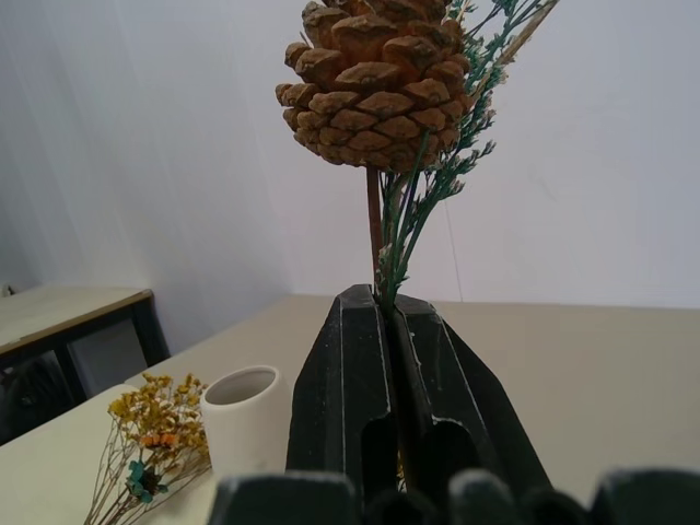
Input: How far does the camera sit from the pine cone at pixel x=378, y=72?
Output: approx. 8.1 cm
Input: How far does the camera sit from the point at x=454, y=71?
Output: approx. 8.6 cm
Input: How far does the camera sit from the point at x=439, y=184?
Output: approx. 9.5 cm
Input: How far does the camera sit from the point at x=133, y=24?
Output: approx. 91.2 cm
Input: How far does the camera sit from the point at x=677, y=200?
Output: approx. 48.4 cm
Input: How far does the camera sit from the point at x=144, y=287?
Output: approx. 123.2 cm
